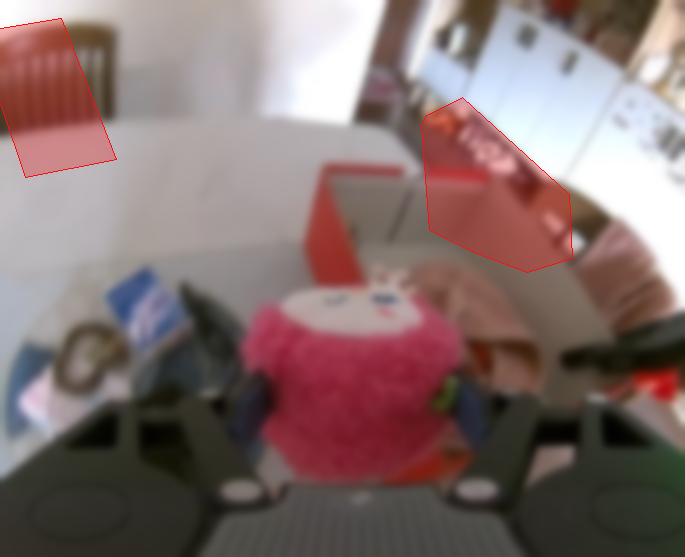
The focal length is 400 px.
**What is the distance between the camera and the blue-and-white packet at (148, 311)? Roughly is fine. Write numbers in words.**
Three hundred eleven millimetres.

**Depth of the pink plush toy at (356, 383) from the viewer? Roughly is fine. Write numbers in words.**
One hundred nineteen millimetres.

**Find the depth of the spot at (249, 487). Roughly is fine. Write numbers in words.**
Sixty-one millimetres.

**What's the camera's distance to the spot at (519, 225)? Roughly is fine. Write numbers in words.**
Four hundred two millimetres.

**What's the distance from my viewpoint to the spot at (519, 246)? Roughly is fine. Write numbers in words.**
Four hundred three millimetres.

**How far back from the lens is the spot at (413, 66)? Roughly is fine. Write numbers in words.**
Two thousand eight hundred forty-two millimetres.

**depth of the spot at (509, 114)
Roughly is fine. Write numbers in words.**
Two thousand one hundred thirty-five millimetres.

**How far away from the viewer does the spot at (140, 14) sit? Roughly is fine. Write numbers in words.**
Eight hundred seventy-one millimetres.

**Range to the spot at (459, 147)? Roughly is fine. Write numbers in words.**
Two thousand four hundred eleven millimetres.

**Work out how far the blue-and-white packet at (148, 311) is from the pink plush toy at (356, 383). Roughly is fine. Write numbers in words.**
Two hundred fifty-seven millimetres.

